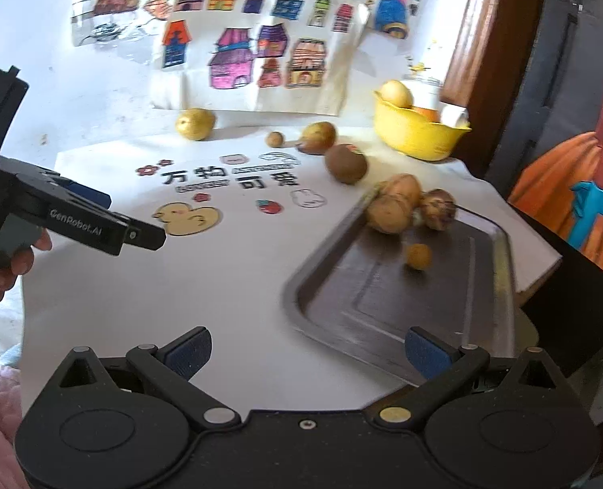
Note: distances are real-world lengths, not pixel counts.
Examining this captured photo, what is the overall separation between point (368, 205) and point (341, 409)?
0.804ft

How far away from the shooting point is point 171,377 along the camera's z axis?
0.07m

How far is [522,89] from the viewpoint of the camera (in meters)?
0.55

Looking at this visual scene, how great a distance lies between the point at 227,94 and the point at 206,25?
5.22 inches

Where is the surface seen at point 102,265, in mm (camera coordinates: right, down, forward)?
(-178, 17, 226)

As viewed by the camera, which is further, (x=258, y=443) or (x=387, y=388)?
(x=387, y=388)

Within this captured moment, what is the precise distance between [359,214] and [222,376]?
227 mm

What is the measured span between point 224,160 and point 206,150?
44mm

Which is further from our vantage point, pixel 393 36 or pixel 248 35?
pixel 393 36

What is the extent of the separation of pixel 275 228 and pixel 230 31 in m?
0.35

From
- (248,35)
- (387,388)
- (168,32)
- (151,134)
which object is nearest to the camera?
(387,388)

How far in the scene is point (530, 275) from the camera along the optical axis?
1.082 feet

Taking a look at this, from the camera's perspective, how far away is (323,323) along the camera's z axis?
0.729ft

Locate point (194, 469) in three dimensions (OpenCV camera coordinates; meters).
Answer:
(-0.019, 0.038, 0.038)

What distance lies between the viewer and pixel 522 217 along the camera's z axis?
73.0 cm

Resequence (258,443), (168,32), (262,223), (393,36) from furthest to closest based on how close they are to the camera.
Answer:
(393,36) → (168,32) → (262,223) → (258,443)

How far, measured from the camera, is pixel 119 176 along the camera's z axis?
335 millimetres

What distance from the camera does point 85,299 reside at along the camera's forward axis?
0.20m

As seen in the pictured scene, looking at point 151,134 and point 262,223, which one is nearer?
point 262,223

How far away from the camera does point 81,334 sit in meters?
0.17

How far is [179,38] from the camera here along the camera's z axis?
1.170 feet

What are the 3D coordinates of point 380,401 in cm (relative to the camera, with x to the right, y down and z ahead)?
(5.4, 10.7, 17.9)

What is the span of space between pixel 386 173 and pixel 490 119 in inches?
16.79
